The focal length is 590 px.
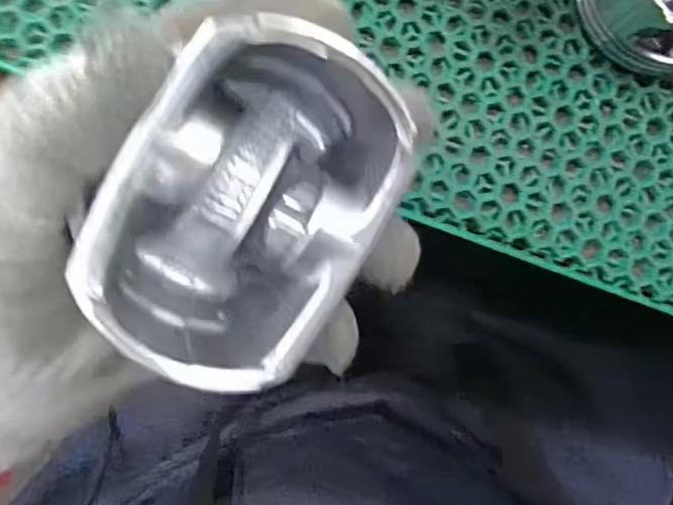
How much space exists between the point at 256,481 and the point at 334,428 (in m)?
0.058

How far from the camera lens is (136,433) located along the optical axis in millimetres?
376

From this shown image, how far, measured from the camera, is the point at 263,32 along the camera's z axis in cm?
11.8

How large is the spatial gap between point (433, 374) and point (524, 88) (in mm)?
243

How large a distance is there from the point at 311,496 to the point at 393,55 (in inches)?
8.64

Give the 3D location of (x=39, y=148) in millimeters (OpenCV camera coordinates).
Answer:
(-57, -21, 119)

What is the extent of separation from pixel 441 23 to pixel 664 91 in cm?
10.6

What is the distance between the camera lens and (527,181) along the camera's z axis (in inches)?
9.81

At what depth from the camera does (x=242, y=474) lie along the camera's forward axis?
0.331 meters

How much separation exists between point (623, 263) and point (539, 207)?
4.4 centimetres

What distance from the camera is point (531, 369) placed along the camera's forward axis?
42.5cm

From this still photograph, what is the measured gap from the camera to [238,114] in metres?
0.158

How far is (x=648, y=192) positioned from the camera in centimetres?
24.9

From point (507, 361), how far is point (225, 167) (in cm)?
33.0

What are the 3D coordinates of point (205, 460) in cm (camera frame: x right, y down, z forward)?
(-6.8, 10.9, 35.1)

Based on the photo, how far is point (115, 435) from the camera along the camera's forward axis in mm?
370

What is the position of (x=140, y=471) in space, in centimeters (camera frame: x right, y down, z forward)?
(-10.8, 12.0, 37.1)

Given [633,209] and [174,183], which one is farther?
[633,209]

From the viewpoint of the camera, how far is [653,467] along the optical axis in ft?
1.281
